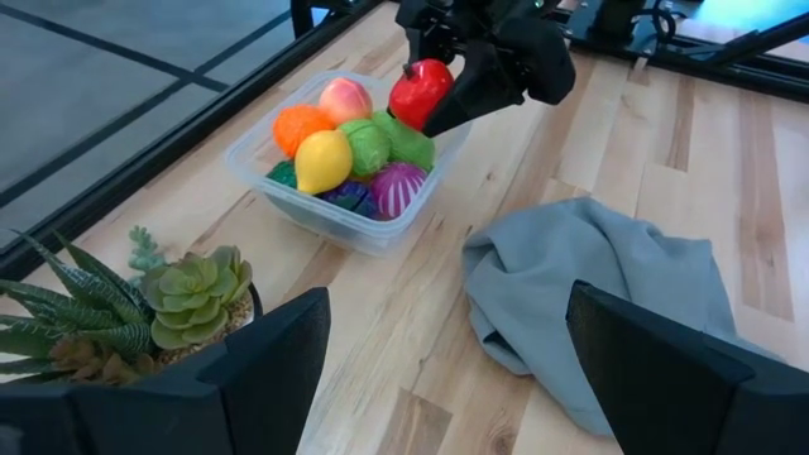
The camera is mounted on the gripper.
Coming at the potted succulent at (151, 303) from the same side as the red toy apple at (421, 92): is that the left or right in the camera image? right
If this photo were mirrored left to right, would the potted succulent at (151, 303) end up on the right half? yes
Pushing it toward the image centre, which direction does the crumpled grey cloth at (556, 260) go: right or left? left
